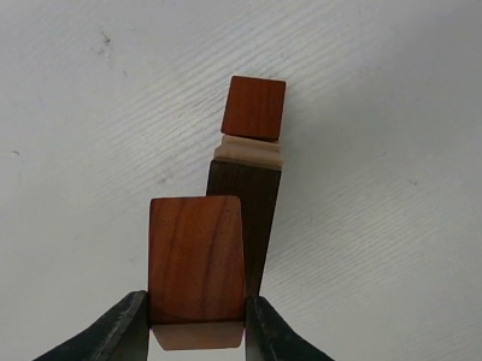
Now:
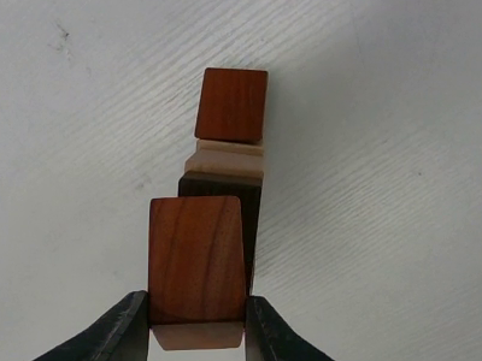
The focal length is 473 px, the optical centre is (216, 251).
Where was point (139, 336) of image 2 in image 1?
on the gripper
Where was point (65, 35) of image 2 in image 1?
[107, 41]
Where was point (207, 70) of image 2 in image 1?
[234, 77]
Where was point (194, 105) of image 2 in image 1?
[218, 109]
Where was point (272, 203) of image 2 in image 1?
[282, 203]
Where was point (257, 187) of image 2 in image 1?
[277, 177]
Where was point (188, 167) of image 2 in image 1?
[217, 154]
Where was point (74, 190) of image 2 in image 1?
[100, 181]
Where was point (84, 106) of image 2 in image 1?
[118, 105]
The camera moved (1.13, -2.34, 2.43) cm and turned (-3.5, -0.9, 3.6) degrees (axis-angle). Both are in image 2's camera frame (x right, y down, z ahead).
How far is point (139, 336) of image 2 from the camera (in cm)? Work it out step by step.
Match in image 1: it moves with the camera, so can't triangulate
Depth by eye ≈ 12.9 cm
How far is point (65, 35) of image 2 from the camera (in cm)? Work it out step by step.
Match in image 1: (107, 41)
Lens distortion: small
Without the rotation = (107, 41) rotated by (3.5, 0.9, -3.6) degrees = (98, 14)
Parallax in x = 98 - 65 = 33 px
Pixels from centre = 98 - 216 = -118 px
Depth = (focal length · move right - pixels from centre · move ahead) / parallax = (473 · 1.13 - (-118) · 2.43) / 33 = (534.49 - (-286.74)) / 33 = 821.23 / 33 = 24.9 cm
